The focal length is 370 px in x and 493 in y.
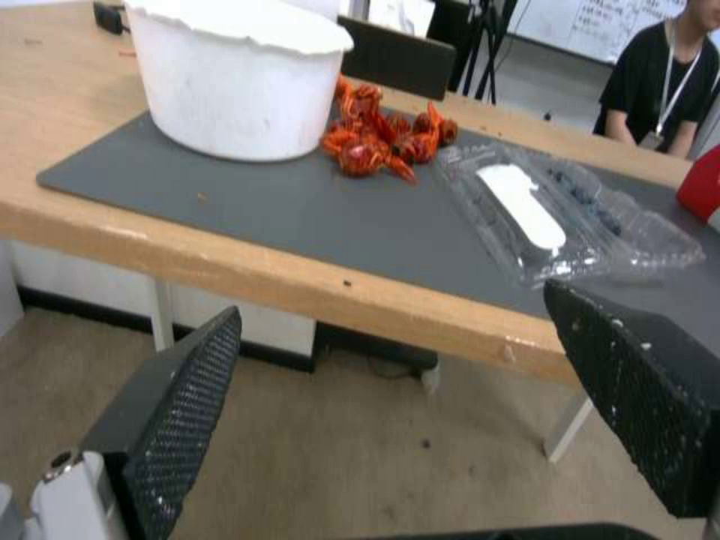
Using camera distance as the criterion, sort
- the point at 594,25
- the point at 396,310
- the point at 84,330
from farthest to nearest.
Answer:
the point at 594,25 > the point at 84,330 > the point at 396,310

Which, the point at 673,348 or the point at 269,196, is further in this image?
the point at 269,196

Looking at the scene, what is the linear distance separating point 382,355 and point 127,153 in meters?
1.098

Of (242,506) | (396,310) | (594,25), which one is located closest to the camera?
(396,310)

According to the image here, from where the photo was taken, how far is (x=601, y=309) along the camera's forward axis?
9.3 cm

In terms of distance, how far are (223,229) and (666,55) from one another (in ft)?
7.366

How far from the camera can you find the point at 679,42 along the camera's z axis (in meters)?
1.689

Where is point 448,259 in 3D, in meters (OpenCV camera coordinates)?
(0.074, -0.009, 0.306)

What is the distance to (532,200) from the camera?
0.353m

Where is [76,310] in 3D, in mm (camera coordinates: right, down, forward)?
(-1006, 101, 1272)

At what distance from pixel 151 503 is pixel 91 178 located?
0.290 meters

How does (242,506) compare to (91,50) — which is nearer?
(91,50)

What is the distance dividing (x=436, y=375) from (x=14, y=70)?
3.971ft

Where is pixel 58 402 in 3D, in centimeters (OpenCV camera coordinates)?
(-89.0, 28.6, 105.7)

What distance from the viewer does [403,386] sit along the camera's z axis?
1.299m

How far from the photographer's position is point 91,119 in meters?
0.360

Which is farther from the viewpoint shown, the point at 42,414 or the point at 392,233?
the point at 42,414

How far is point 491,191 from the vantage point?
1.209ft

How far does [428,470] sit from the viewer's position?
109.5 cm

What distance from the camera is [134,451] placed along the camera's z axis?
0.224 feet

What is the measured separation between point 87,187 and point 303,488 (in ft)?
2.832

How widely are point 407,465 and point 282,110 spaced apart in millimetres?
958

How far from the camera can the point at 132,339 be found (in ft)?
4.127
